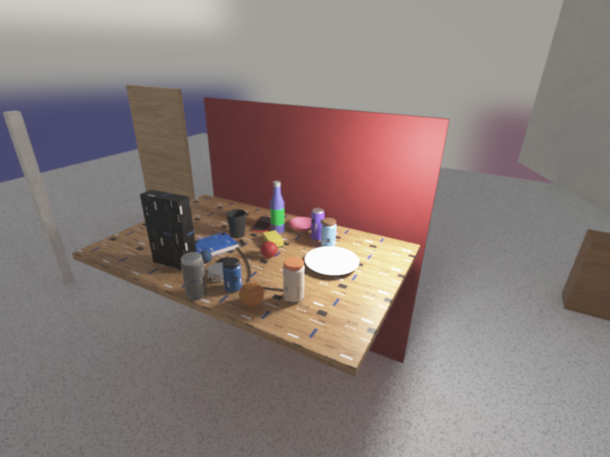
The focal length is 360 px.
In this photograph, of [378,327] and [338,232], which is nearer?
[378,327]

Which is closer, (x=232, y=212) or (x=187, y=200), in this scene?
(x=187, y=200)

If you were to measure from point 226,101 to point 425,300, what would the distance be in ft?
5.772

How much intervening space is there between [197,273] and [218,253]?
0.311m

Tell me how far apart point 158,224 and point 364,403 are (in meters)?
1.237

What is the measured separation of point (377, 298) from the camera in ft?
3.893

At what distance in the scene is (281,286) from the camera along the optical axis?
1243 mm

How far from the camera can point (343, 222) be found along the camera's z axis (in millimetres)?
1756

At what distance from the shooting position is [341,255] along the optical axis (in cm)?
141.9

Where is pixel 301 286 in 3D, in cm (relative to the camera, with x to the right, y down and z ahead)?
(-1.1, 18.5, 113.6)

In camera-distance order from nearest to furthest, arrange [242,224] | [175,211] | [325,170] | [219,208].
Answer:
[175,211] → [242,224] → [325,170] → [219,208]

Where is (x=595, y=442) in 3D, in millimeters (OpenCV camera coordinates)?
(1248, 923, 1542)

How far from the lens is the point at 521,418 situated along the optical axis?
1.640 m

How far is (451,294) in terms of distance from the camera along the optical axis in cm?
248.2

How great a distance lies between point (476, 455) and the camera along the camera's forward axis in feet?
4.869

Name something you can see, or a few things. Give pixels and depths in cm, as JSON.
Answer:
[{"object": "jar", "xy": [328, 232], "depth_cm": 143.2}, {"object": "bowl", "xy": [300, 224], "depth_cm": 167.4}, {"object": "can", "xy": [215, 273], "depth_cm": 124.6}, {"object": "sponge", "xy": [273, 238], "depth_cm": 147.9}]

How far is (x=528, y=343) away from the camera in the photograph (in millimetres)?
2072

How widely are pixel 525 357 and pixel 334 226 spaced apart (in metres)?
1.418
